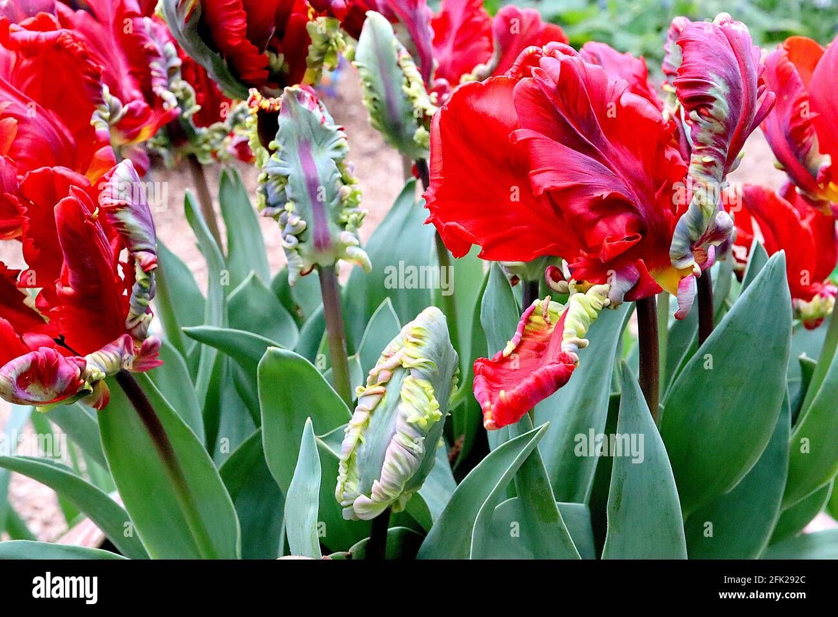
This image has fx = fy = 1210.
[request] Is it the broad blue-green leaf at pixel (731, 393) or the tulip stem at pixel (443, 266) that's closer to the camera?
[reply] broad blue-green leaf
[request] How far from the broad blue-green leaf at pixel (731, 393) is the red parrot tulip flower at pixel (556, 198)? I need it in cm. Leave out the unit.
[reply] 12.9
[request] How far is the red parrot tulip flower at pixel (556, 198) from me, looking through this camera? I need it in cm. Leave out the unit.
[reply] 36.8
